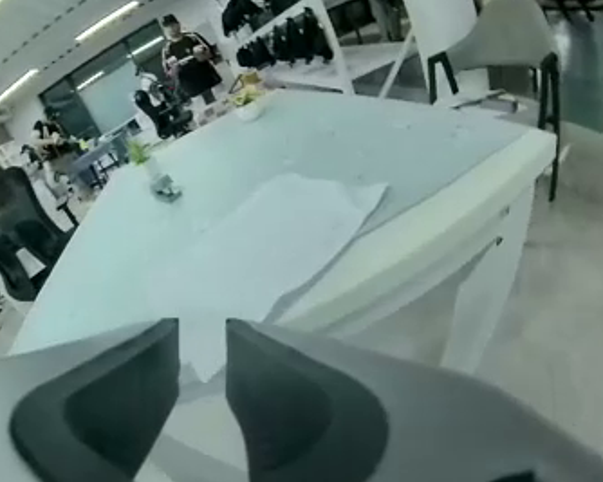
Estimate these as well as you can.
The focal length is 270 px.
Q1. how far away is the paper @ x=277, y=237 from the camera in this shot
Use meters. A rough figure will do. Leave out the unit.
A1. 0.26

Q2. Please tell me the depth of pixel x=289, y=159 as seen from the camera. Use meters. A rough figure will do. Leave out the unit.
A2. 0.37

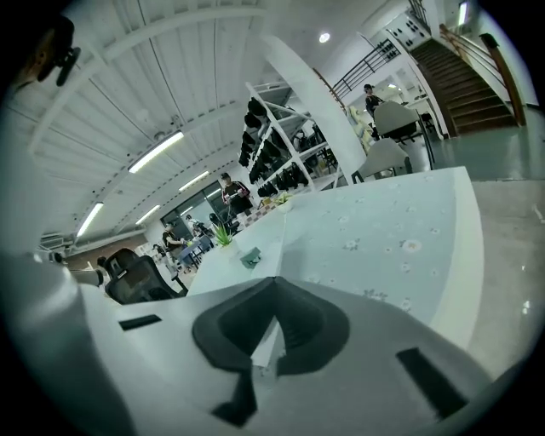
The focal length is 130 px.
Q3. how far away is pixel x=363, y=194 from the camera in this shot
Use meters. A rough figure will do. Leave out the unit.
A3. 0.29

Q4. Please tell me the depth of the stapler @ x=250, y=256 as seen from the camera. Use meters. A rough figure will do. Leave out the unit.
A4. 0.27

